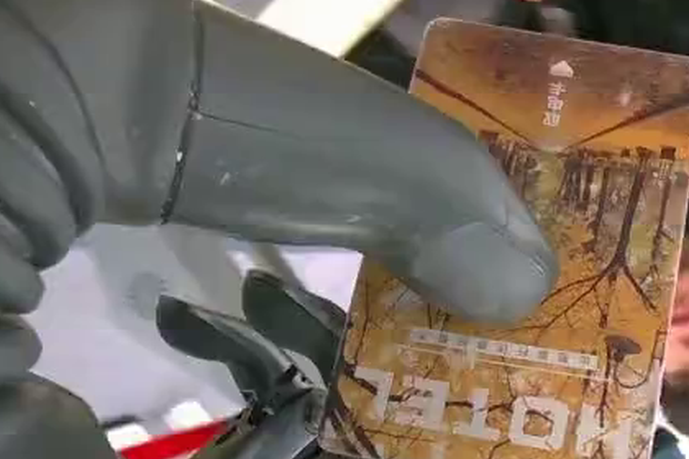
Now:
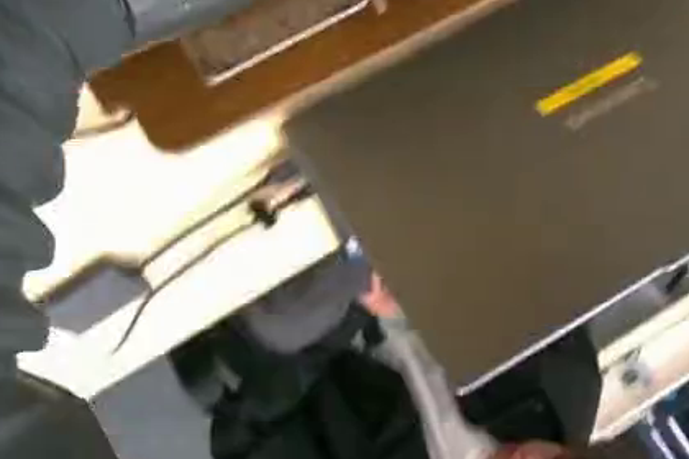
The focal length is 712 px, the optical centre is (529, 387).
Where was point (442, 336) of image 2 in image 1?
out of view
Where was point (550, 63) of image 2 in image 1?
out of view
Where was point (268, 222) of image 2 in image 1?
out of view
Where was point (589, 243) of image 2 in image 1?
out of view
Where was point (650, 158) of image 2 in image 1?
out of view
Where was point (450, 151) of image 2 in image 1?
out of view
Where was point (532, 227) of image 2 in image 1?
out of view
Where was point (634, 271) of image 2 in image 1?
out of view
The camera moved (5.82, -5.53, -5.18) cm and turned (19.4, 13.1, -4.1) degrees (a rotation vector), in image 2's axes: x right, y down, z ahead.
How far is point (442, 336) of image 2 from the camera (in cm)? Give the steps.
In image 1: out of view, so can't triangulate
Depth by eye ≈ 37.7 cm
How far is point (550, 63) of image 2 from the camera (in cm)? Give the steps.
In image 1: out of view, so can't triangulate
Depth by eye ≈ 46.6 cm
